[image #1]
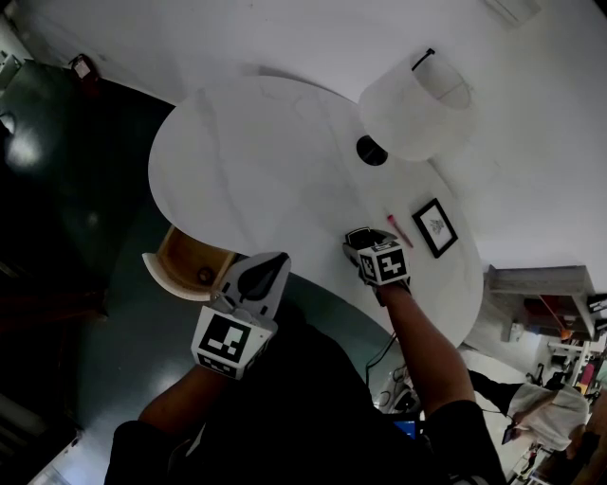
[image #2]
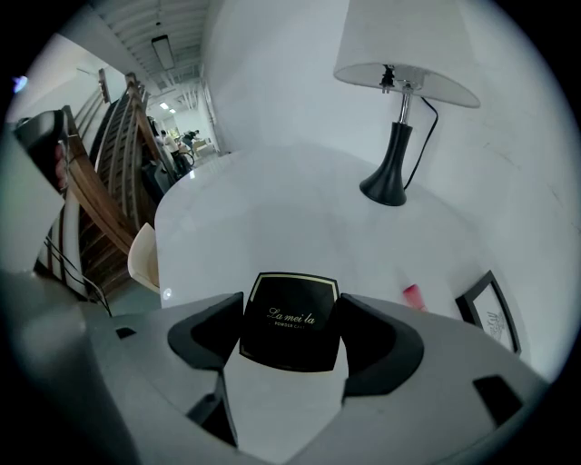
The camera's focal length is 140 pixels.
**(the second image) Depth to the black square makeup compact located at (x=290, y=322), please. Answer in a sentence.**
The black square makeup compact located at (x=290, y=322) sits 0.089 m from the camera.

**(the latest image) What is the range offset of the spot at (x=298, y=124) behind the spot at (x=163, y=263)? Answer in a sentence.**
How much farther the spot at (x=298, y=124) is than the spot at (x=163, y=263) from the camera: 0.341 m.

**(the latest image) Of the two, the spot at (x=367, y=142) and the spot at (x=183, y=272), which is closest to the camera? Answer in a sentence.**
Of the spot at (x=183, y=272) and the spot at (x=367, y=142), the one nearer the lens is the spot at (x=183, y=272).

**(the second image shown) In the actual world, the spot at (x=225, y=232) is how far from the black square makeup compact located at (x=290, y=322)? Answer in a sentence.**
A string stretched from the spot at (x=225, y=232) to the black square makeup compact located at (x=290, y=322) would measure 0.168 m.

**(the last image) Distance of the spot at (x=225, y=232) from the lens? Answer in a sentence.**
As far as I can tell, the spot at (x=225, y=232) is 0.207 m from the camera.

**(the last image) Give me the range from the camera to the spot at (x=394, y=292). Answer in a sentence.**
The distance from the camera to the spot at (x=394, y=292) is 0.122 m.

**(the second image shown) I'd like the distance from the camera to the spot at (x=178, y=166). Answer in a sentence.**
The spot at (x=178, y=166) has a depth from the camera of 2.658 m.

